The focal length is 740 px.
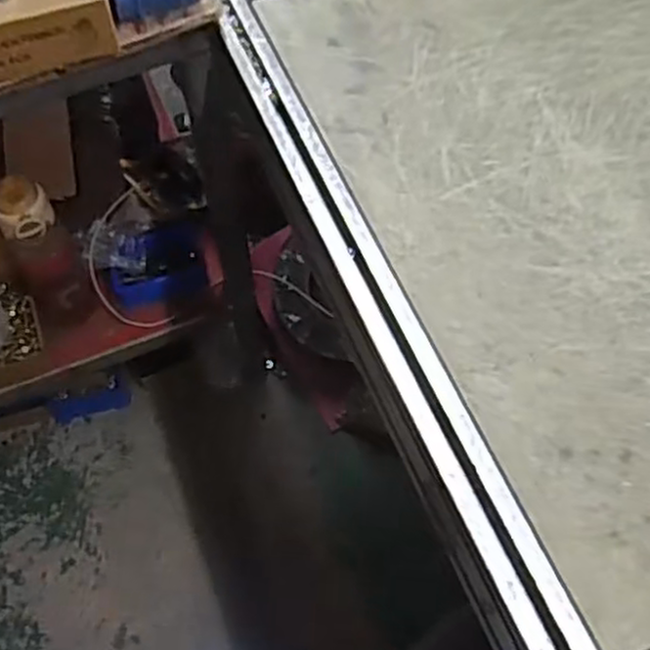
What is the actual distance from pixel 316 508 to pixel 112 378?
45.8 centimetres

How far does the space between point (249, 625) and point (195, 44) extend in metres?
0.851

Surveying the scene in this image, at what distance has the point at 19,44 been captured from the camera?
0.691 meters

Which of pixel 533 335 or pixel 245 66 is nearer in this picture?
pixel 533 335

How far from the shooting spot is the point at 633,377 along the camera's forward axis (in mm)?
560

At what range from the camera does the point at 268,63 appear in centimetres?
76.0

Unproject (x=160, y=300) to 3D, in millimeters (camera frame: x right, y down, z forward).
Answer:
(-270, -37, 1198)

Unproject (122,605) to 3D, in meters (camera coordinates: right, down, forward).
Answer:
(-0.343, 0.474, 1.171)

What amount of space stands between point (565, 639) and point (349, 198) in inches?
15.39

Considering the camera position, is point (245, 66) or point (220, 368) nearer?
point (245, 66)

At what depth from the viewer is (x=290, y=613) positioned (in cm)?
115.3

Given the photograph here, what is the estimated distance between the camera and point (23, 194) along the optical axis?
3.225 ft

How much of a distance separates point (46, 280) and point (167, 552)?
0.503m

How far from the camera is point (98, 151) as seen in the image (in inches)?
48.65

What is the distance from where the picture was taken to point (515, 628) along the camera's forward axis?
0.467m

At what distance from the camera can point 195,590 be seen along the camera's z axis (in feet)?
3.896

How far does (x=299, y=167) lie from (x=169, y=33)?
21.5 centimetres

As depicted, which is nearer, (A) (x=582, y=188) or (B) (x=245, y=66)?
(A) (x=582, y=188)

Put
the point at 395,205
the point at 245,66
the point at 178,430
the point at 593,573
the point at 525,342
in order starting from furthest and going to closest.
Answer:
the point at 178,430 → the point at 245,66 → the point at 395,205 → the point at 525,342 → the point at 593,573

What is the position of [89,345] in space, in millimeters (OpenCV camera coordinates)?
(-381, 34, 1163)

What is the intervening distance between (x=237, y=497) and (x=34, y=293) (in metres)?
0.486

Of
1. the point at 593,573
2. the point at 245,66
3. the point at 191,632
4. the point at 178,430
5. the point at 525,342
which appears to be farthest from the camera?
the point at 178,430

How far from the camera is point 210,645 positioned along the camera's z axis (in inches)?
44.61
